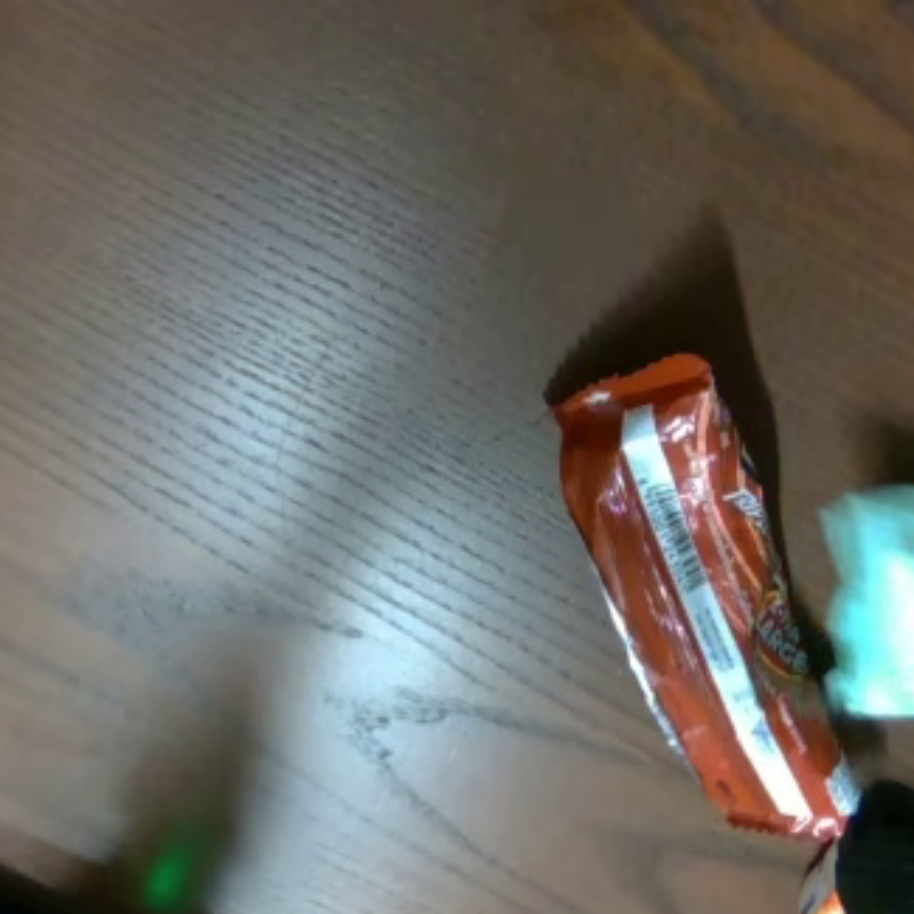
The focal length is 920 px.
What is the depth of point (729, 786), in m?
0.28
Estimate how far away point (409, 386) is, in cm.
26.0
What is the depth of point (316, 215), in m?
0.24
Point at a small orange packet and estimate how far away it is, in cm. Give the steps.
Pixel: (659, 473)
Edge pixels: (625, 642), (787, 584)
Apparent span = sqrt((787 - 625)**2 + (642 - 584)**2) = 172 px
Physical span ~ 4.7 cm
Depth = focal length * physical span / apparent span = 920 * 4.7 / 172 = 25.1 cm
